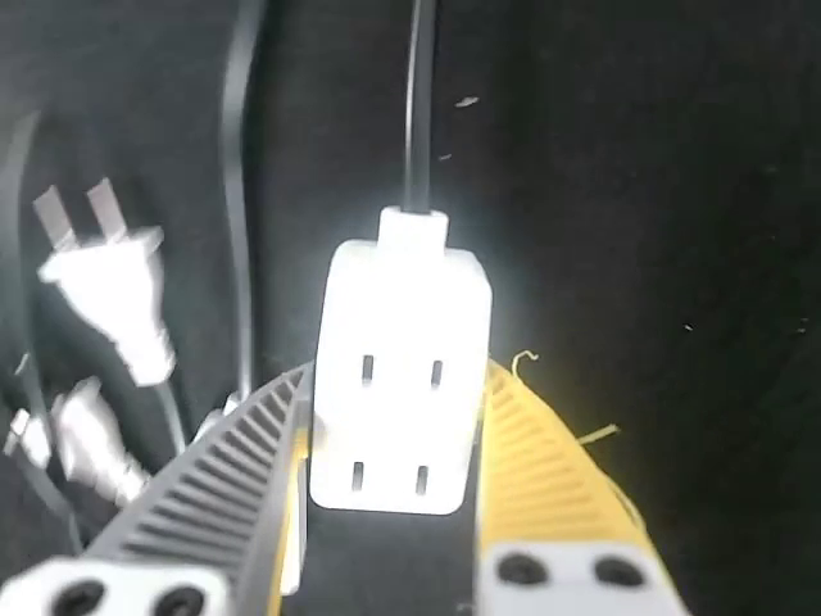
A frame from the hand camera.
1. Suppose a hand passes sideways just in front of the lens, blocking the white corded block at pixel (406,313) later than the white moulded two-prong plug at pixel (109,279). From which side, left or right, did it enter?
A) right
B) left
B)
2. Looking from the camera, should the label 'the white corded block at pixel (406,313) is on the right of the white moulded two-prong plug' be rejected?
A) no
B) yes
A)
